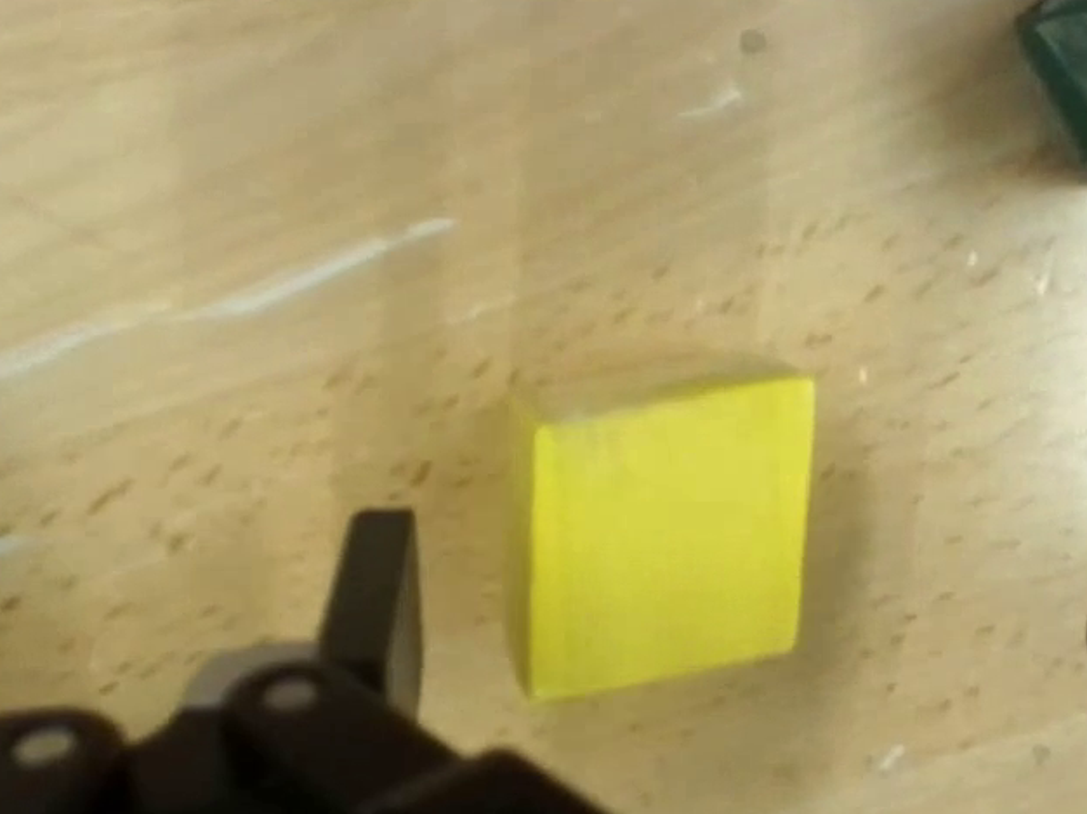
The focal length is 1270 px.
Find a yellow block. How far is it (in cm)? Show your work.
Location: (658, 457)
Edge pixels: (514, 533), (804, 533)
Span in the image = 804 − 514 = 290 px
Real span ≈ 4.0 cm
Depth = focal length × real span / span in the image = 1270 × 4.0 / 290 = 17.5 cm
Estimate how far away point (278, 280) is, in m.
0.193
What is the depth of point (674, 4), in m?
0.192
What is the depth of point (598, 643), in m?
0.177
